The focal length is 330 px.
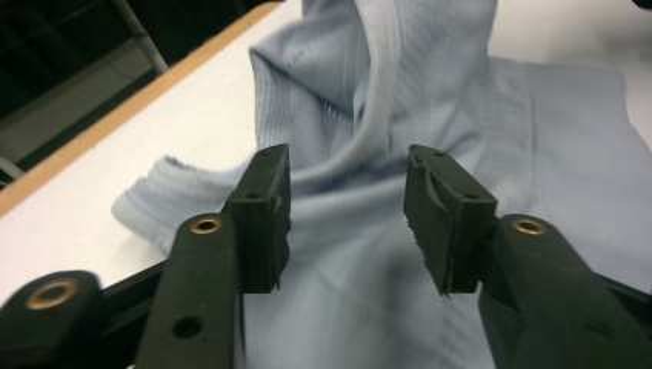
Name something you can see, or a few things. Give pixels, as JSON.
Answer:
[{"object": "blue fabric", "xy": [475, 99]}]

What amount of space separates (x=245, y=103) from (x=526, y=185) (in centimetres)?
25.0

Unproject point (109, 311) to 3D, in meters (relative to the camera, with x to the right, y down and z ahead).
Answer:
(-0.042, 0.025, 0.064)

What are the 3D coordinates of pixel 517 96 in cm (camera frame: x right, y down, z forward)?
(13.6, -6.3, 23.6)

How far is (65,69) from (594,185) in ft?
6.141

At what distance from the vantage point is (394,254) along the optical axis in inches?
6.40

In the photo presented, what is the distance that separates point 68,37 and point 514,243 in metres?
1.892

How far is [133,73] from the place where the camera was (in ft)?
5.184

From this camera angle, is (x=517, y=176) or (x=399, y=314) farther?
(x=517, y=176)

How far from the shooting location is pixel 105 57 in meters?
1.486

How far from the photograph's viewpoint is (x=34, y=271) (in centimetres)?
23.6

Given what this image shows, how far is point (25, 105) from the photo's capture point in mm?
1312

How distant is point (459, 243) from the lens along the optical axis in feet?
0.256

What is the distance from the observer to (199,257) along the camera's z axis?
6.5cm

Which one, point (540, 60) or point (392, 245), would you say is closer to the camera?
point (392, 245)

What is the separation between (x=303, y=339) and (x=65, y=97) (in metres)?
1.703

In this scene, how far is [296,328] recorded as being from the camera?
0.512 ft

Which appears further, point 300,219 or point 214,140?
point 214,140
